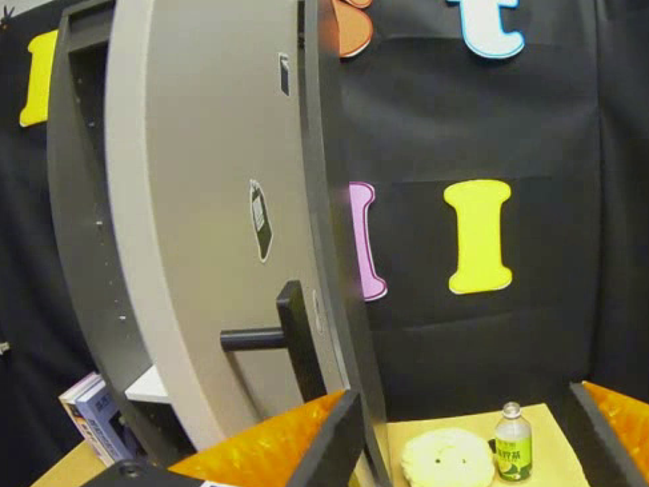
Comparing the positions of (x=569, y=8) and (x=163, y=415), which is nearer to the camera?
(x=163, y=415)

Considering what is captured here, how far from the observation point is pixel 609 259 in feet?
3.187

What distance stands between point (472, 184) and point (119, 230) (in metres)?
0.976

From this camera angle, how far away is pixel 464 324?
3.483ft

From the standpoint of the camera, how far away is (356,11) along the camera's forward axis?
94.0 cm

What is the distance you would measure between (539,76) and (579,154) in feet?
0.857

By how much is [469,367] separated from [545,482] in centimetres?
50.3

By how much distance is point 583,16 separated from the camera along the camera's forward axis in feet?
2.948

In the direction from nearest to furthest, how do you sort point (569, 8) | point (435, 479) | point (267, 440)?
point (267, 440)
point (435, 479)
point (569, 8)

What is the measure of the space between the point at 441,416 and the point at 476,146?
0.850 metres

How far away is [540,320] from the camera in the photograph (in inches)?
41.39

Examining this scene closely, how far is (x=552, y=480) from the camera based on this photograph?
23.32 inches

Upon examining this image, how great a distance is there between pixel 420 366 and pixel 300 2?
3.227 ft

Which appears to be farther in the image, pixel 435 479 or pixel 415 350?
pixel 415 350

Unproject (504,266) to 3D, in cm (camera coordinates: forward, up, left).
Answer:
(103.1, -7.1, -44.7)

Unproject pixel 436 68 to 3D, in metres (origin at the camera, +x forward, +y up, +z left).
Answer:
(0.958, 0.487, -0.251)

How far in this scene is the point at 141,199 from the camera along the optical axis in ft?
0.432

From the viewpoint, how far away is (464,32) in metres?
0.933

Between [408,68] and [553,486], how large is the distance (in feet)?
3.520

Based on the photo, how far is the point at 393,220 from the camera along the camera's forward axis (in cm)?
102.5

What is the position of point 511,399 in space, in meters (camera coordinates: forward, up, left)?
(1.102, -0.530, -0.498)

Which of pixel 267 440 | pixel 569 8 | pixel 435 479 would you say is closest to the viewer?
pixel 267 440

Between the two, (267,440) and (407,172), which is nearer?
(267,440)
